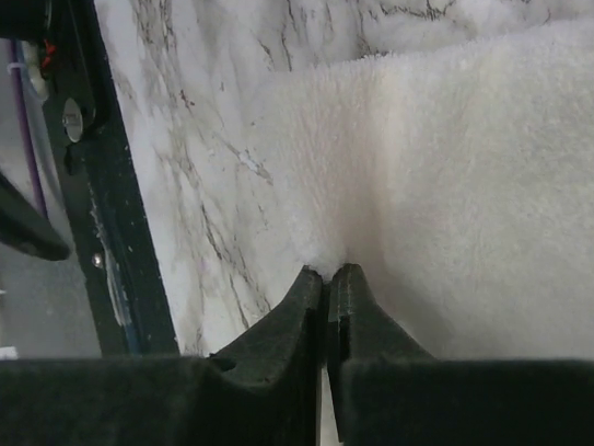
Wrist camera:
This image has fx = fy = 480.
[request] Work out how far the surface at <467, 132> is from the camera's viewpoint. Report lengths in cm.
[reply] 12.8
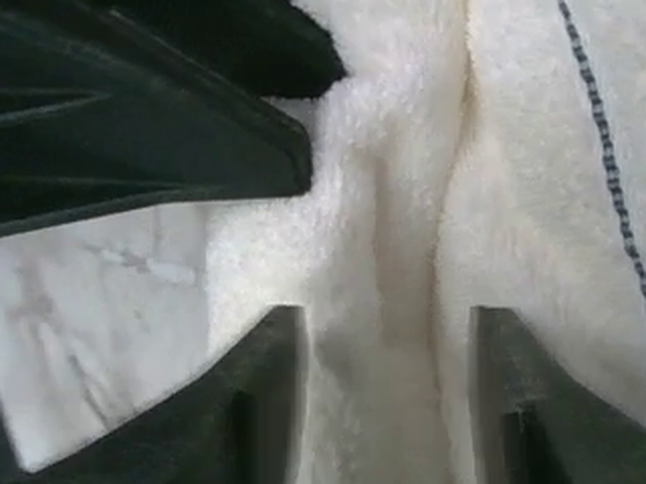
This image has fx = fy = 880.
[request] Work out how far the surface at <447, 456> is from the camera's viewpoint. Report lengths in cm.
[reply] 17.2
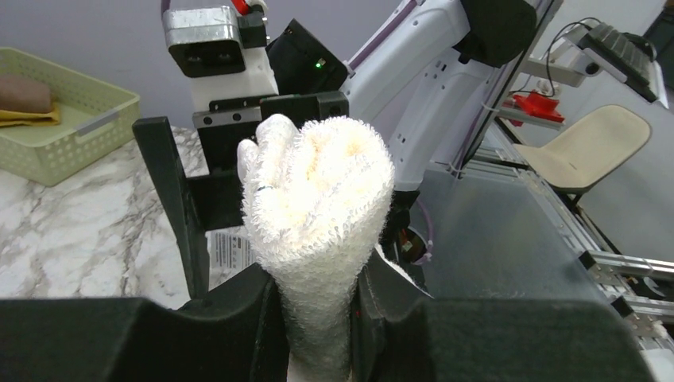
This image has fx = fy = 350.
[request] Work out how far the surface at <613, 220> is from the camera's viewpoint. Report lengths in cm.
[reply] 218.4
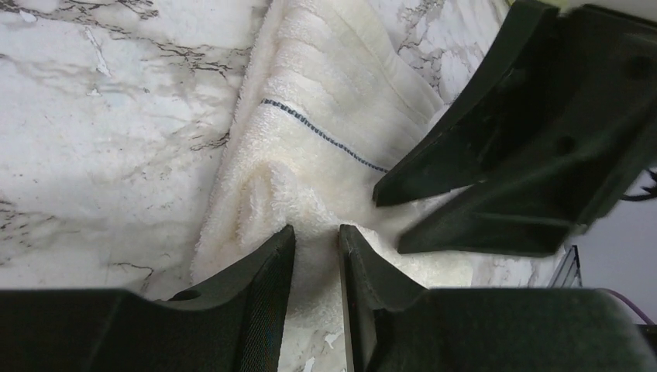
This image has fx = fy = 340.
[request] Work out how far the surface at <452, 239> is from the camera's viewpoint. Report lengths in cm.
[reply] 16.0
